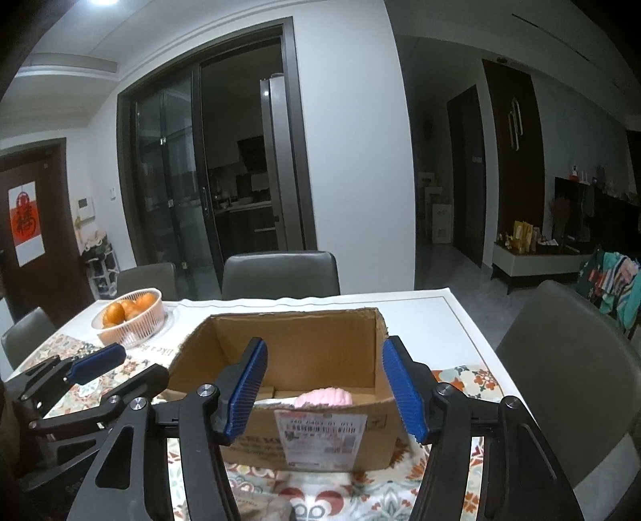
Operator: What's the camera depth reading for the open cardboard box located at [296, 348]?
Robot: 0.32 meters.
Operator: Which one is deeper in the image, the surface at [513, 219] or the surface at [121, 328]?
Robot: The surface at [513, 219].
Operator: How far are the open cardboard box located at [296, 348] and the surface at [531, 228] from each other?
Robot: 2.33 meters.
Operator: distance from camera to the surface at [307, 178]?
Robot: 1.31 meters.
Operator: Measure how far the surface at [513, 219] and the surface at [262, 133] are from each other.
Robot: 3.29 meters.
Operator: From the camera, how far is the surface at [375, 120]?
Robot: 1.13 meters.
Operator: Would the surface at [262, 133] be farther from the viewpoint than the surface at [531, 228]? True or false?
Robot: True.
Operator: What distance separates the surface at [225, 112] from the camera?
Robot: 2.81 meters.
